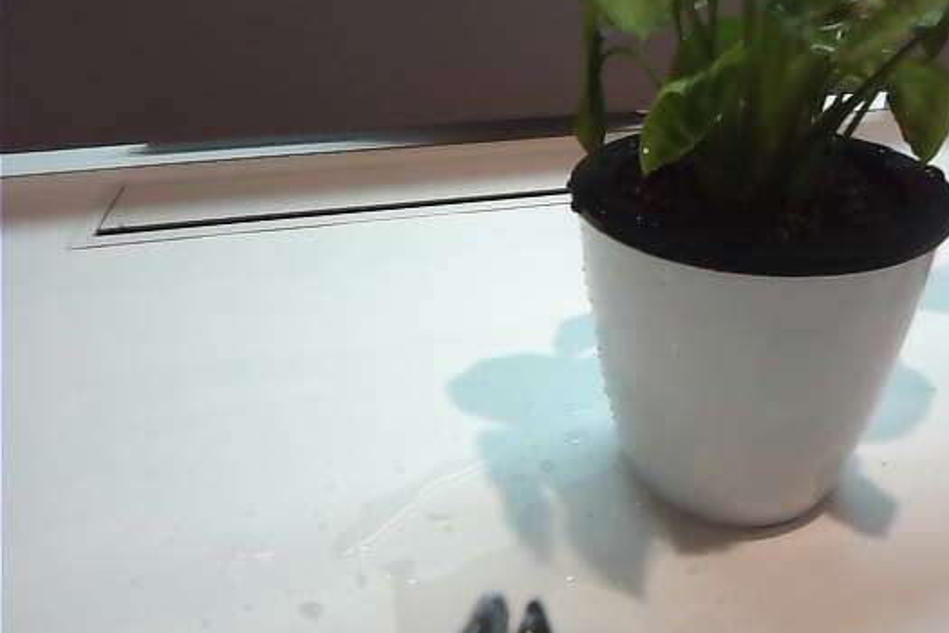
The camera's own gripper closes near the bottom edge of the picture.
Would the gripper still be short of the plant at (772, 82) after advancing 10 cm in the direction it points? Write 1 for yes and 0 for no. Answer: 1
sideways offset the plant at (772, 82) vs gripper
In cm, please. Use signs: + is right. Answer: 6.5
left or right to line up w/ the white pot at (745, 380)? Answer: right
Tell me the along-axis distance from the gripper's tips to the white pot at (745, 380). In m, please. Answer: 0.158
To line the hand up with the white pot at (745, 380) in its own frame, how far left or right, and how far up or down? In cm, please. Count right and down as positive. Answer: (5.7, 7.3)
